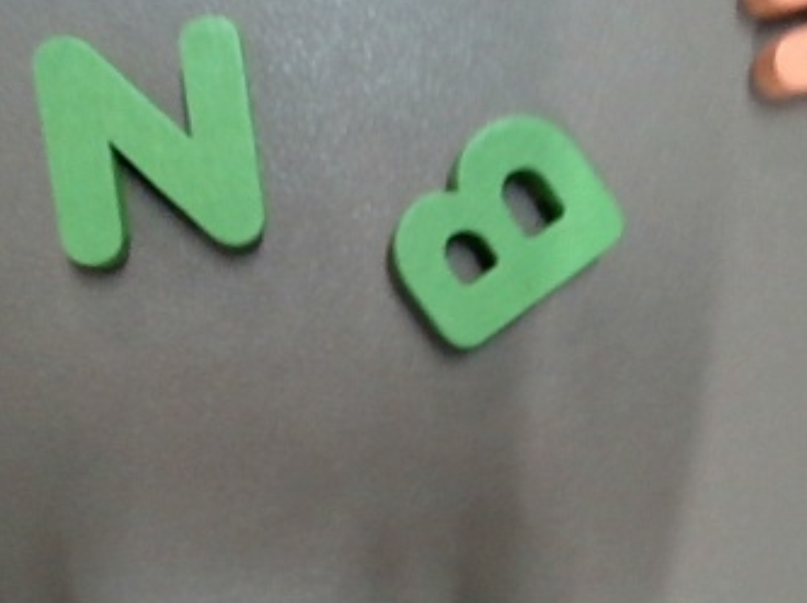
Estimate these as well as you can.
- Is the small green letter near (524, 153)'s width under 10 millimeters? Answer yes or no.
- No.
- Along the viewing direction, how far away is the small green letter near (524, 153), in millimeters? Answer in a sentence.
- The small green letter near (524, 153) is at a depth of 134 millimeters.
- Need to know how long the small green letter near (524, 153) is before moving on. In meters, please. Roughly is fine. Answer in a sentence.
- Taking its longest dimension, the small green letter near (524, 153) measures about 0.03 meters.
